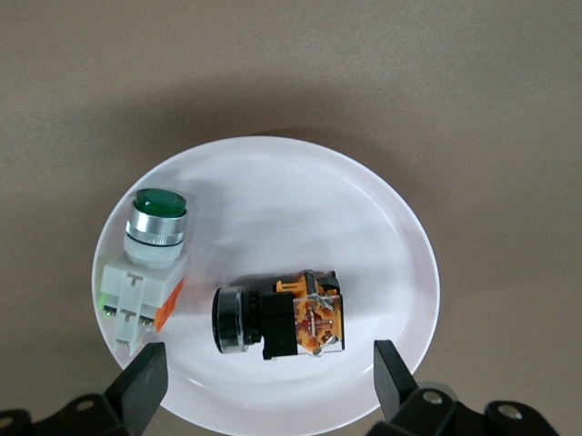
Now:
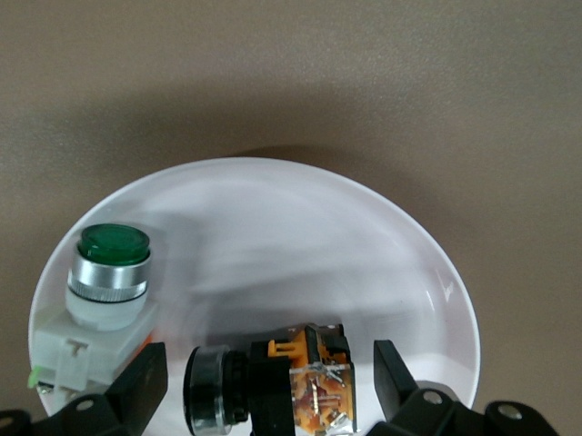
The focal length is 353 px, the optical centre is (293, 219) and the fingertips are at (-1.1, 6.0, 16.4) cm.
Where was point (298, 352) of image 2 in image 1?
[300, 289]
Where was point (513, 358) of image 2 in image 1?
[467, 298]
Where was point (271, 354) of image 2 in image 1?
[278, 290]
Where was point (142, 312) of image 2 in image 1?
[178, 258]
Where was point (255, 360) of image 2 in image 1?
[267, 293]
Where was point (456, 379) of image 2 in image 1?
[422, 313]
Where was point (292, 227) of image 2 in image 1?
[296, 193]
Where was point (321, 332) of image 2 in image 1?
[318, 277]
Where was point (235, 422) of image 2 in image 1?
[251, 342]
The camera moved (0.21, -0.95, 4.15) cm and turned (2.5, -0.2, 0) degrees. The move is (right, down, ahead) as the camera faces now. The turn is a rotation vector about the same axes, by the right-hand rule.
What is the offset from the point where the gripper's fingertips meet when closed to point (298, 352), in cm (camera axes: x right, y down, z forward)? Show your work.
Match in image 1: (300, 289)
Lens distortion: small
Without the rotation = (300, 289) rotated by (-2.5, 0.2, 0) degrees = (301, 305)
Disparity in y = 305 - 352 = -47 px
Pixels from centre = 305 - 219 = 86 px
Depth = (focal length * move down - pixels from centre * move ahead) / disparity = (353 * (-0.95) - 86 * 4.15) / (-47) = (-335.35 - 356.9) / (-47) = -692.25 / (-47) = 14.7 cm
Right of the camera = (x - centre x) * depth / focal length = (298 - 293) * 14.7 / 353 = 0.2 cm
Down from the camera = (y - centre y) * depth / focal length = (352 - 219) * 14.7 / 353 = 5.5 cm
From the fingertips = (right, down, depth) - fingertips = (0.2, 5.5, 14.7) - (-1.1, 6.0, 16.4) = (1.3, -0.5, -1.7) cm
Between the fingers? yes
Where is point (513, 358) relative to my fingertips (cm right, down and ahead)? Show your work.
Match in image 1: (467, 298)
Lens distortion: small
Without the rotation = (467, 298) rotated by (-2.5, 0.2, 0) degrees = (470, 314)
Disparity in y = 314 - 358 = -44 px
Pixels from centre = 314 - 219 = 95 px
Depth = (focal length * move down - pixels from centre * move ahead) / disparity = (353 * (-0.95) - 95 * 4.15) / (-44) = (-335.35 - 394.25) / (-44) = -729.6 / (-44) = 16.6 cm
Right of the camera: about 10.5 cm
Down from the camera: about 6.6 cm
From the fingertips = (right, down, depth) - fingertips = (10.5, 6.6, 16.6) - (-1.1, 6.0, 16.4) = (11.6, 0.6, 0.2) cm
Between the fingers? no
